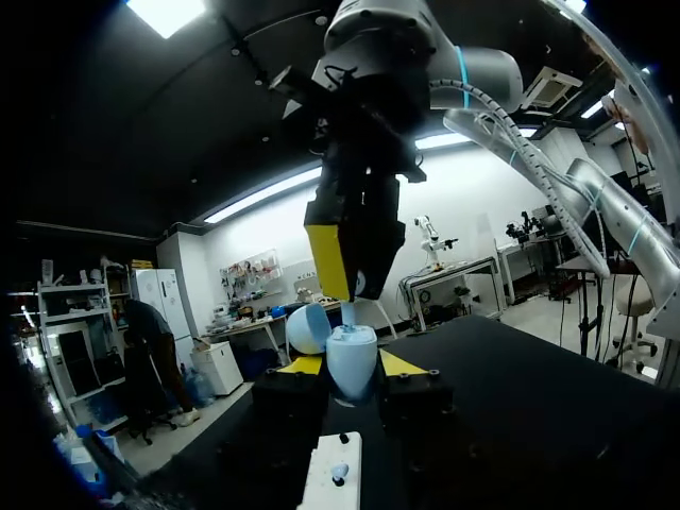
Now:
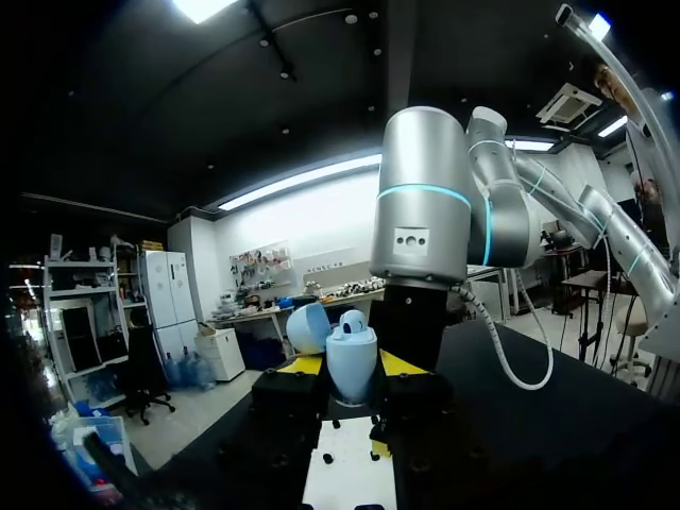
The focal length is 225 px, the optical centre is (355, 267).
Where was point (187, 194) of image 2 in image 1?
[173, 210]
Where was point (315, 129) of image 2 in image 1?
[294, 134]
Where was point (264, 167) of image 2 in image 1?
[246, 177]
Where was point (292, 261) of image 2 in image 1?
[282, 269]
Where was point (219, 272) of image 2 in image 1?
[210, 286]
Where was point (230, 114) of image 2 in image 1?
[208, 126]
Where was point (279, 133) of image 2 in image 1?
[260, 141]
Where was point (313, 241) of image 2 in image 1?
[301, 248]
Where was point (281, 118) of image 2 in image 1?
[259, 125]
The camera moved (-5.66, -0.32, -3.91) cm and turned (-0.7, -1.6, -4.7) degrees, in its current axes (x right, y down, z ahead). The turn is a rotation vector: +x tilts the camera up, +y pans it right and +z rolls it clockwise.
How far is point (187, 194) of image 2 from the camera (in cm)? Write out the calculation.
Same point in image 1: (173, 210)
Lens distortion: too large to triangulate
Depth ≈ 327.9 cm
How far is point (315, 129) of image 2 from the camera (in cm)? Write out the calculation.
Same point in image 1: (294, 134)
Lens distortion: too large to triangulate
Depth ≈ 293.4 cm
